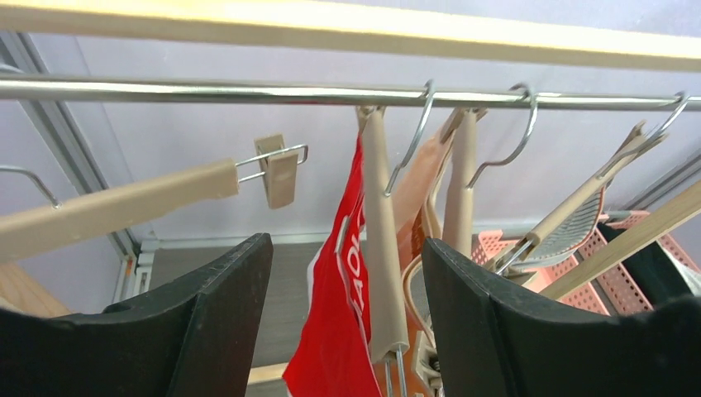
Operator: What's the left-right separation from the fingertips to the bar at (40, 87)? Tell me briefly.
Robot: For the bar at (40, 87): 4.6 inches to the left.
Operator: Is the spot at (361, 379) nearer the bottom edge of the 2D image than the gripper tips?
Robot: Yes.
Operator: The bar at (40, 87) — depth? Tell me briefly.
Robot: Maybe 5.4 inches.
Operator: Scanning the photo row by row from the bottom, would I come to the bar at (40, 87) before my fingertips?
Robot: No.
